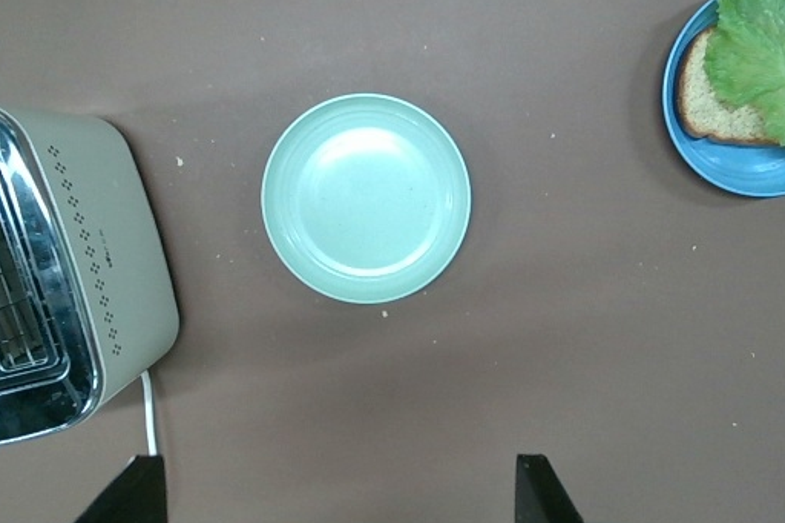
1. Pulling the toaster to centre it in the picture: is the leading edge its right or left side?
Right
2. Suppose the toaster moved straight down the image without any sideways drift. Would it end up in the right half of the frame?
No
